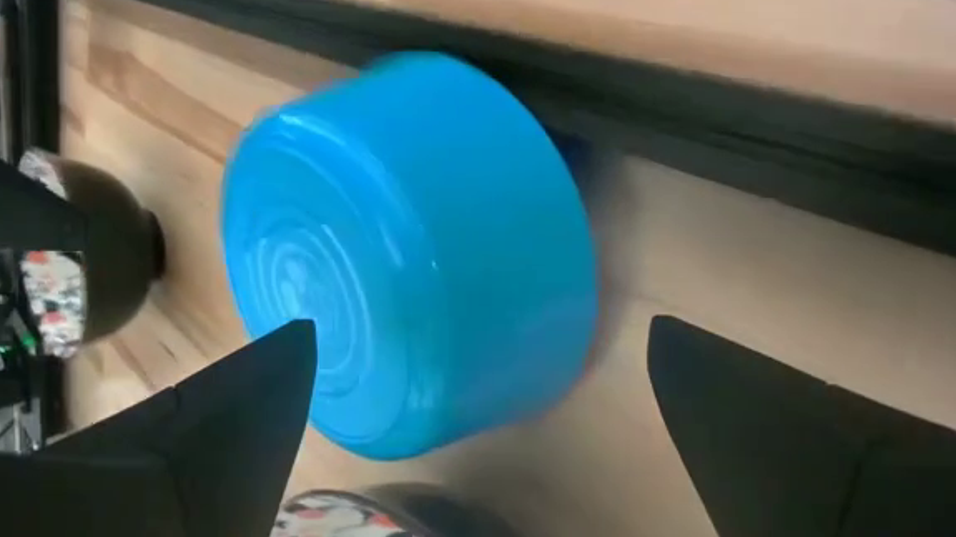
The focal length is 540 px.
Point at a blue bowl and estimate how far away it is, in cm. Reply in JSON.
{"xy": [408, 233], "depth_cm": 11.1}
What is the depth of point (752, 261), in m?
0.12
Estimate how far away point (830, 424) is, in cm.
6.4
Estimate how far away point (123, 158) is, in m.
0.35
